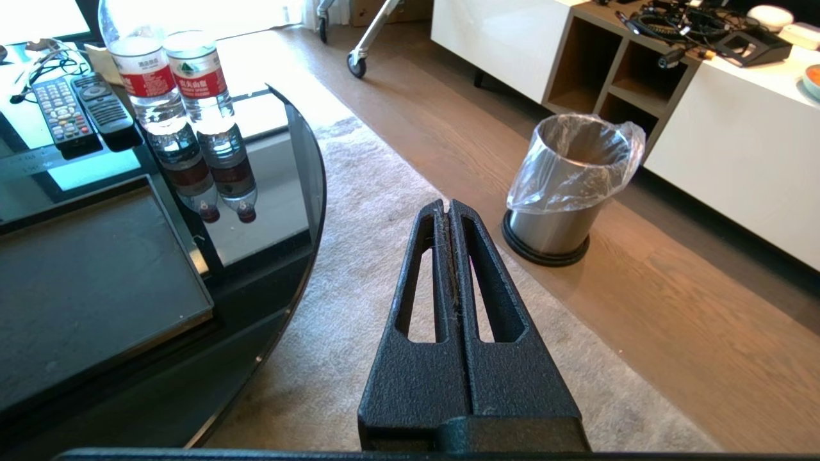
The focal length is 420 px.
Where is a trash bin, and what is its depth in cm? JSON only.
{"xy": [582, 173], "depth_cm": 82.4}
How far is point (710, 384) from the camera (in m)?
0.851
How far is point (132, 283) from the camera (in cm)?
40.6
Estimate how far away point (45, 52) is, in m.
0.771
